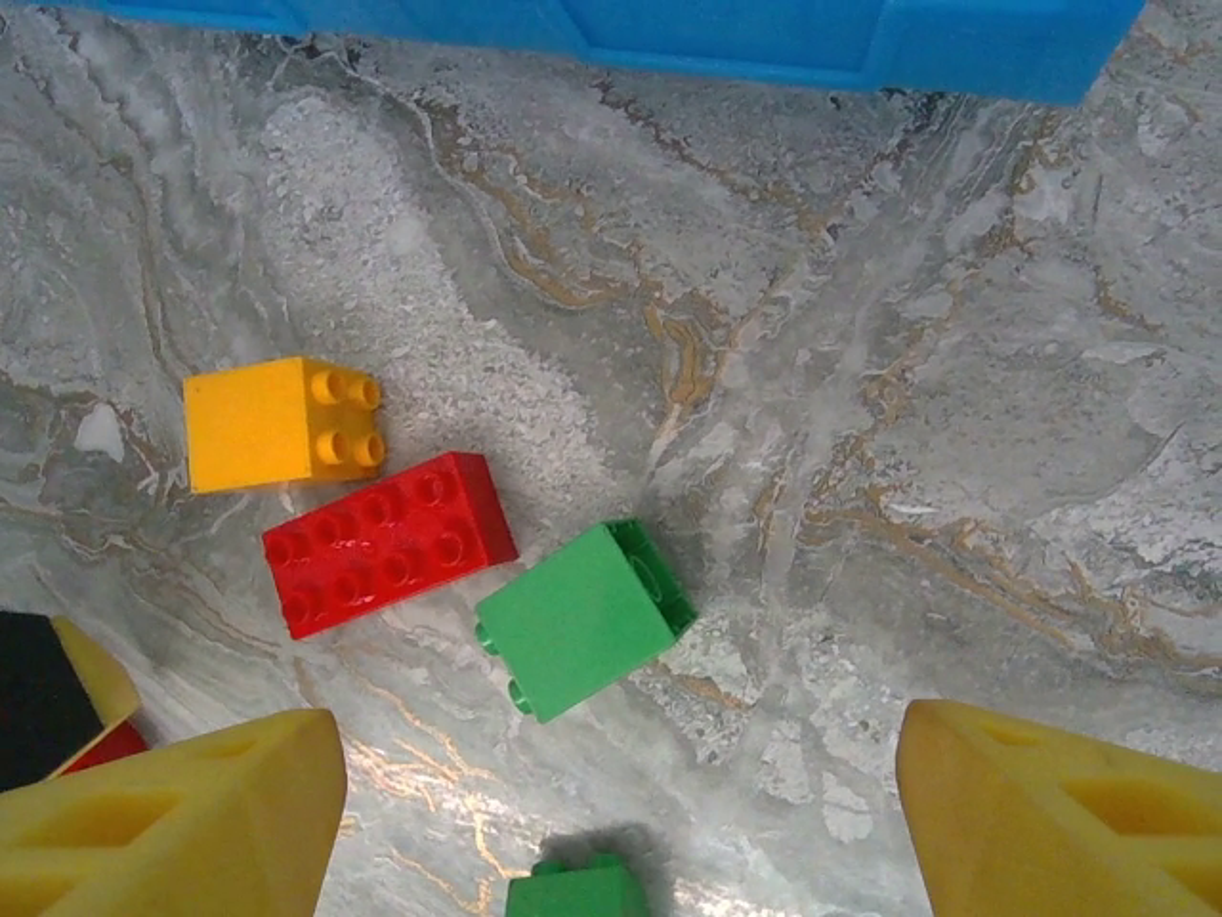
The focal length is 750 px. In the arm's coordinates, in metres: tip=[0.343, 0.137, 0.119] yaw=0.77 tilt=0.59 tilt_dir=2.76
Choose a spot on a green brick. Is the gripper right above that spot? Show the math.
Green brick: at (587, 616)
Where the gripper would land: (724, 631)
Error right in the image ≈ -0.028 m
Error up in the image ≈ 0.007 m
Image right, in the arm's axes = (cos(yaw), sin(yaw)) = (cos(0.77), sin(0.77)) = (0.718, 0.696)
Image up, in the arm's axes = (-sin(yaw), cos(yaw)) = (-0.696, 0.718)
Move = error right × image right + error up × image up = -0.028 × (0.718, 0.696) + 0.007 × (-0.696, 0.718) = (-0.025, -0.014) m
Goal = tip + move = (0.343, 0.137) + (-0.025, -0.014) = (0.318, 0.123) m
Distance to move = √((-0.025)² + (-0.014)²) = 0.029 m
Lined up (within 0.02 m)? 0.029 ≥ 0.02, so no
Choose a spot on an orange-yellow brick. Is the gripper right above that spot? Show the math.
Orange-yellow brick: at (277, 421)
Where the gripper would land: (724, 631)
Error right in the image ≈ -0.110 m
Error up in the image ≈ 0.056 m
Image right, in the arm's axes = (cos(yaw), sin(yaw)) = (cos(0.77), sin(0.77)) = (0.718, 0.696)
Image up, in the arm's axes = (-sin(yaw), cos(yaw)) = (-0.696, 0.718)
Move = error right × image right + error up × image up = -0.110 × (0.718, 0.696) + 0.056 × (-0.696, 0.718) = (-0.118, -0.036) m
Goal = tip + move = (0.343, 0.137) + (-0.118, -0.036) = (0.225, 0.101) m
Distance to move = √((-0.118)² + (-0.036)²) = 0.123 m
Lined up (within 0.02 m)? 0.123 ≥ 0.02, so no
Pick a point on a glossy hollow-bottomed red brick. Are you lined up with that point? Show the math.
Glossy hollow-bottomed red brick: at (413, 533)
Where the gripper would land: (724, 631)
Error right in the image ≈ -0.079 m
Error up in the image ≈ 0.026 m
Image right, in the arm's axes = (cos(yaw), sin(yaw)) = (cos(0.77), sin(0.77)) = (0.718, 0.696)
Image up, in the arm's axes = (-sin(yaw), cos(yaw)) = (-0.696, 0.718)
Move = error right × image right + error up × image up = -0.079 × (0.718, 0.696) + 0.026 × (-0.696, 0.718) = (-0.075, -0.036) m
Goal = tip + move = (0.343, 0.137) + (-0.075, -0.036) = (0.268, 0.101) m
Distance to move = √((-0.075)² + (-0.036)²) = 0.083 m
Lined up (within 0.02 m)? 0.083 ≥ 0.02, so no
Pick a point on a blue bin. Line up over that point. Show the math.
Blue bin: at (1016, 48)
Where the gripper would land: (724, 631)
Error right in the image ≈ 0.065 m
Error up in the image ≈ 0.116 m
Image right, in the arm's axes = (cos(yaw), sin(yaw)) = (cos(0.77), sin(0.77)) = (0.718, 0.696)
Image up, in the arm's axes = (-sin(yaw), cos(yaw)) = (-0.696, 0.718)
Move = error right × image right + error up × image up = 0.065 × (0.718, 0.696) + 0.116 × (-0.696, 0.718) = (-0.034, 0.129) m
Goal = tip + move = (0.343, 0.137) + (-0.034, 0.129) = (0.309, 0.266) m
Distance to move = √((-0.034)² + 0.129²) = 0.133 m
Lined up before moving (within 0.02 m)? 0.133 ≥ 0.02, so no
